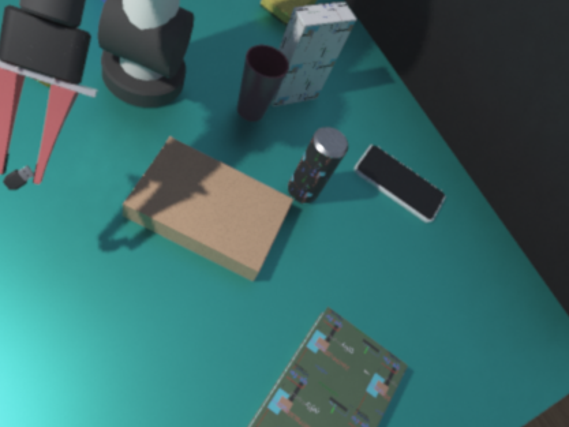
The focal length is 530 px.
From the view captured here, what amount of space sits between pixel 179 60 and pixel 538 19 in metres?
0.637

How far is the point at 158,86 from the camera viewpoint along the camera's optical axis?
0.843 m

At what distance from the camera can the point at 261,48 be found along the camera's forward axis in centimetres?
84.6

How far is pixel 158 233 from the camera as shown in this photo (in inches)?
29.56

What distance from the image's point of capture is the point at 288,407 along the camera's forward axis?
652 millimetres

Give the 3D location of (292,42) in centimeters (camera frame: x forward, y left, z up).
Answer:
(83.4, -1.2, 26.2)

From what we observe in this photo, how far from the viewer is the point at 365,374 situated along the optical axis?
705mm

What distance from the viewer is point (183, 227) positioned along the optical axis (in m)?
0.729

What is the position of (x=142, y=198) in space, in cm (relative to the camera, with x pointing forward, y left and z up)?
(73.3, 19.9, 2.0)

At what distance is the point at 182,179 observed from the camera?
2.520 ft

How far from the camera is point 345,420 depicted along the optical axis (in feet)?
2.180

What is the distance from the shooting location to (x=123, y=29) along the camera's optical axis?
0.762m

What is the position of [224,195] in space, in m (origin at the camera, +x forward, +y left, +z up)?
(0.775, 0.089, 0.025)
